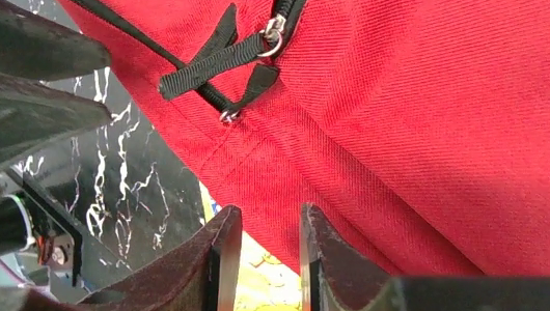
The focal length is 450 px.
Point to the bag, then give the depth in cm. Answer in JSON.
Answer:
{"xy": [525, 63], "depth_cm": 13.0}

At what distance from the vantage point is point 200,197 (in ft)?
1.069

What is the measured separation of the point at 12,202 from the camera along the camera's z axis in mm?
494

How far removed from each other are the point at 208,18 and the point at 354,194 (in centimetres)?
11.1

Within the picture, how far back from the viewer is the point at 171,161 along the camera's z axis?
34.0cm

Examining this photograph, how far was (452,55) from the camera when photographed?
0.141 meters

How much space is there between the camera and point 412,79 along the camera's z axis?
0.150 m

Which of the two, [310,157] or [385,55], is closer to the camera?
[385,55]

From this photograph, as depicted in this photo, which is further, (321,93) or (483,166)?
(321,93)

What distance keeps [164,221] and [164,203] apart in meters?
0.015

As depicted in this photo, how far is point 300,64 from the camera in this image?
6.79 inches

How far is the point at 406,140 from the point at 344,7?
51 millimetres

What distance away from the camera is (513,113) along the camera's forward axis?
0.134 m

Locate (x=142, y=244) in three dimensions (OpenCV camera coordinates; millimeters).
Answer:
(-113, 76, 387)

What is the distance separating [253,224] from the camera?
0.208 meters

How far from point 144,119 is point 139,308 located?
1.001ft

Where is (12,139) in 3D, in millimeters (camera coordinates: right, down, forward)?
(-107, -7, 187)

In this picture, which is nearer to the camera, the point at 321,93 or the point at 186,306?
the point at 186,306
